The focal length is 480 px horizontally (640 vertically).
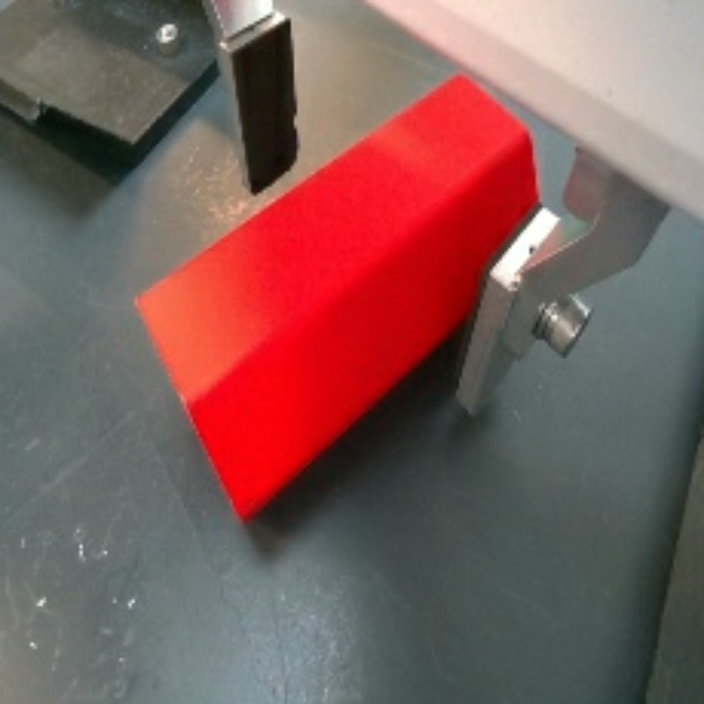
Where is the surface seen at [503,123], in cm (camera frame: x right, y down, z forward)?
(4.0, -4.5, 12.6)

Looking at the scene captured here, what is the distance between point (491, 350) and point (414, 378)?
0.027 metres

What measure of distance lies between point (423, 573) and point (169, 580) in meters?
0.066

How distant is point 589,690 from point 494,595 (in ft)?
0.081

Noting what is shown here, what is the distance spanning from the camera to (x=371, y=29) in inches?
8.93

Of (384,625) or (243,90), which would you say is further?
(243,90)

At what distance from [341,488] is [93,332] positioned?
93 mm

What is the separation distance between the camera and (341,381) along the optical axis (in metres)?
0.109

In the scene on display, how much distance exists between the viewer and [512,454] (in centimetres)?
13.5

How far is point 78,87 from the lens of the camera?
8.02 inches

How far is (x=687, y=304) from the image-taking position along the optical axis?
6.09 inches

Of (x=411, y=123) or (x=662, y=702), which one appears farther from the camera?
(x=411, y=123)

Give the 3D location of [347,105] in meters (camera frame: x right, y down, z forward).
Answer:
(-0.002, -0.079, 0.203)

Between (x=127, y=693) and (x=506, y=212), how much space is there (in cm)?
13.4

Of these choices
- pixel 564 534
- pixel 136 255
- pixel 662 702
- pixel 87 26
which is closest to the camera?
pixel 662 702

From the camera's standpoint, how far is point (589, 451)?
135mm

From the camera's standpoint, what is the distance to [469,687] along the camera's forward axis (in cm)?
11.1

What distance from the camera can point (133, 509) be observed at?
13.1 centimetres

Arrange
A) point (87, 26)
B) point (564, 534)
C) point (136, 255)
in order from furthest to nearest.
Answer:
point (87, 26), point (136, 255), point (564, 534)

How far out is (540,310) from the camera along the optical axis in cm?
11.3

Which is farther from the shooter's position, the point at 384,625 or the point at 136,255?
the point at 136,255

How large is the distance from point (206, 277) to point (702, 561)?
0.125m

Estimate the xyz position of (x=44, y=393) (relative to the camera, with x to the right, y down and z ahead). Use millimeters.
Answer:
(-97, 10, 148)
